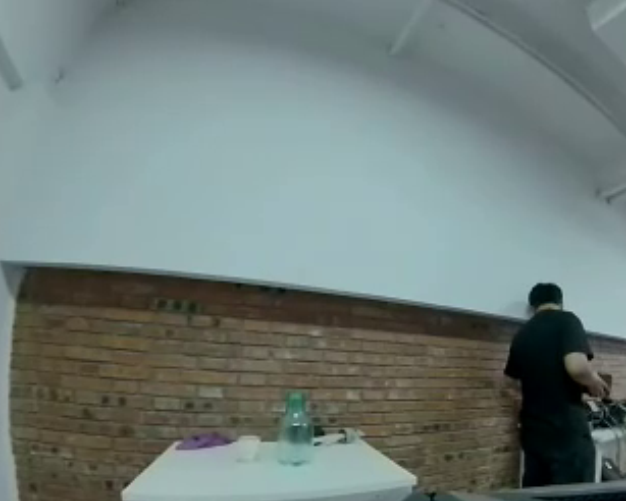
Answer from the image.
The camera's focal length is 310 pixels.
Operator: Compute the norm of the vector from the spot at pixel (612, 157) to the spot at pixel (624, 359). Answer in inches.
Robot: 79.7 in
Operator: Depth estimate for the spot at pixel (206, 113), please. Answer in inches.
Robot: 61.1 in
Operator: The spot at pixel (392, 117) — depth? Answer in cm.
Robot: 176.8 cm
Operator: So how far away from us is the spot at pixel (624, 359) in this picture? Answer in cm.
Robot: 175.2 cm
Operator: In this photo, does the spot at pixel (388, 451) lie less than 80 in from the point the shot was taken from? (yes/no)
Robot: yes
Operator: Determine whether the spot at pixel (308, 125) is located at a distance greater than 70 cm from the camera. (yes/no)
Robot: yes
